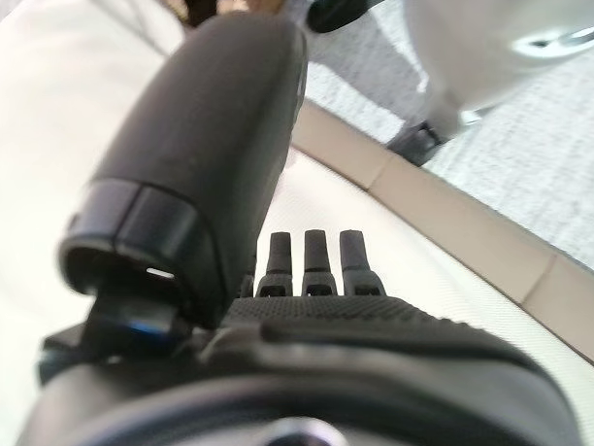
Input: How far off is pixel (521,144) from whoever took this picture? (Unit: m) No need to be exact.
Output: Close to 0.61 metres.
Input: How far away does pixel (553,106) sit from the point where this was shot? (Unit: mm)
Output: I'd say 594 millimetres.
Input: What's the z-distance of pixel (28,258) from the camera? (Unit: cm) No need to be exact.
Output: Looks like 30 centimetres.
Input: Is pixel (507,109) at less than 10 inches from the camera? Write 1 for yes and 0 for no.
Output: 0
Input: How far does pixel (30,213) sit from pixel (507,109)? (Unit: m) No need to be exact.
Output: My estimate is 0.80 metres.
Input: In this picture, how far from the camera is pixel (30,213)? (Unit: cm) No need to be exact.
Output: 31 centimetres from the camera.
